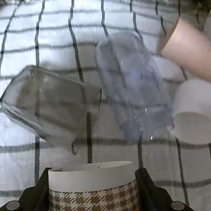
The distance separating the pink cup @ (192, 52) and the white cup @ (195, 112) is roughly 116 mm.
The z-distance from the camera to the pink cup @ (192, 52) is 239 mm.
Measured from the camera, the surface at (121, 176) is 84 mm away.
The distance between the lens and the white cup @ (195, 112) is 173 mm.
